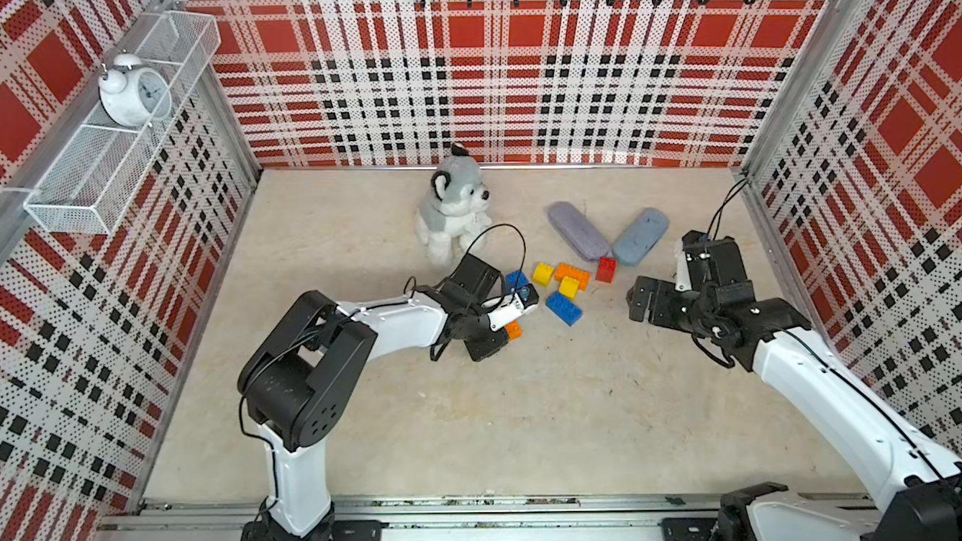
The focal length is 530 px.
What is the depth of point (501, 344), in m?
0.850
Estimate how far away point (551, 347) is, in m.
0.954
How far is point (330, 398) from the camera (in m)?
0.497
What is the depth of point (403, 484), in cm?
80.5
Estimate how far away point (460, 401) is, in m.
0.892
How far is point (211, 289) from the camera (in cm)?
108.8
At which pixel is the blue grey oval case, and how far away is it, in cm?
(649, 225), 109.0 cm
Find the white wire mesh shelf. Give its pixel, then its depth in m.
(89, 188), 0.695 m
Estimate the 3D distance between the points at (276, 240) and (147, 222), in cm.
26.8
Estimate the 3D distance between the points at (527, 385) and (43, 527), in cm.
69.2
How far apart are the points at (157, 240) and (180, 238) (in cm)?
6.8
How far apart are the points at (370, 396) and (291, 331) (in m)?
0.421
